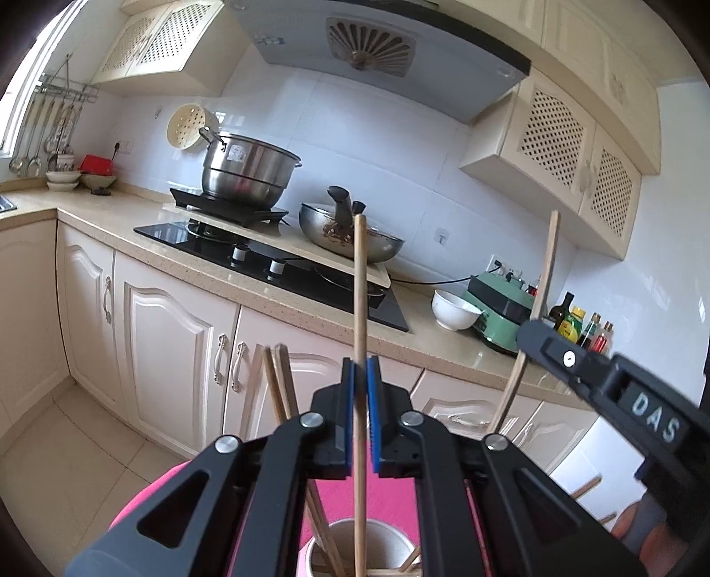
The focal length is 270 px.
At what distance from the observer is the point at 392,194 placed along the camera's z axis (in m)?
1.003

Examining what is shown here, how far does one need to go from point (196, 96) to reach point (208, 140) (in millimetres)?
627

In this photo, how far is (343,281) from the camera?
2.396 feet

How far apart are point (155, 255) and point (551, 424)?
118.6cm

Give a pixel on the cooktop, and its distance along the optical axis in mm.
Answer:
(275,271), 607 mm

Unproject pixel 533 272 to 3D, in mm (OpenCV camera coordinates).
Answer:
(823, -116, 1085)

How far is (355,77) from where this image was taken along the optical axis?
2.710 feet

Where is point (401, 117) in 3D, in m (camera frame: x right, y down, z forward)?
(0.175, -0.712, 0.906)

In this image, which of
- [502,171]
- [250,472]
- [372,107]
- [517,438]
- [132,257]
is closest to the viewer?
[250,472]

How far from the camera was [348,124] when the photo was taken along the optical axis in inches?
36.07

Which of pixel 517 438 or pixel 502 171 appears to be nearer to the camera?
pixel 517 438

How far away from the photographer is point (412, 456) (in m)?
0.068

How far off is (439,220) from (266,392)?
2.867 ft

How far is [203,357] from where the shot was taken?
0.566 m

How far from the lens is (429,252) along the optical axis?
106.8 cm

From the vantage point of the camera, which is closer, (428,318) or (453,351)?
(453,351)

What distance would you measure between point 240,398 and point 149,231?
1.649ft

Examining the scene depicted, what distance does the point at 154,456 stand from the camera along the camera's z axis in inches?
26.46
